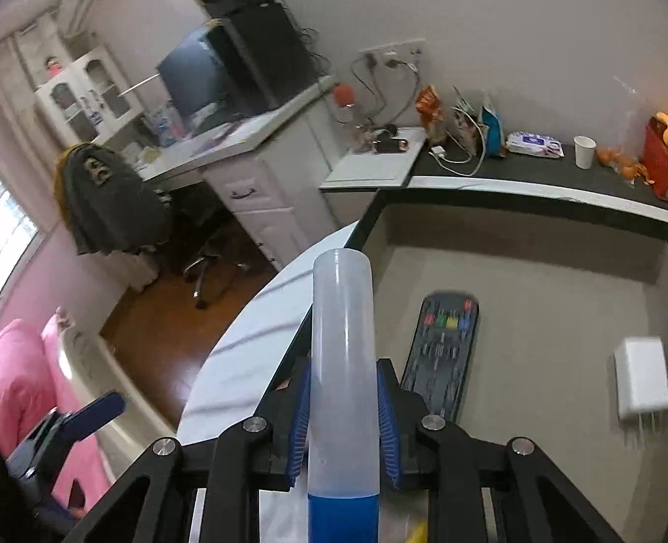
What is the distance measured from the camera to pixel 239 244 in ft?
5.815

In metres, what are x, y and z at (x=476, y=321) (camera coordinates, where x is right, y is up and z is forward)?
(0.100, -0.034, 0.194)

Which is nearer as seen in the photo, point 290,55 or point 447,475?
point 447,475

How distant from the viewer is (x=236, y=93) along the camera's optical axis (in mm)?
836

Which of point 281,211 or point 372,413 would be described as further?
point 281,211

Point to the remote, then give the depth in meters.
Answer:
(445, 353), 0.183 meters

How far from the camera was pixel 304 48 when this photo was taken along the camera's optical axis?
86.6cm

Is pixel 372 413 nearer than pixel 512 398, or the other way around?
pixel 372 413

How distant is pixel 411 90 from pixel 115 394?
3.671 feet

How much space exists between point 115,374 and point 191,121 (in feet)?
4.733

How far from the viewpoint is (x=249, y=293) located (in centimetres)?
145.2

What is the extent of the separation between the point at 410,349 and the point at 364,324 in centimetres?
10.1

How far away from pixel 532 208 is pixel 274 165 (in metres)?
0.748

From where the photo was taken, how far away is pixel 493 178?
0.749m

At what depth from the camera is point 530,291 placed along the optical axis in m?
0.198

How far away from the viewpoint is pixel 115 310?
6.505 ft

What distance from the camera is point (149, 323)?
1654 mm

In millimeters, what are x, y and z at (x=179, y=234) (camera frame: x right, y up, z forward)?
(-692, 173, 1226)
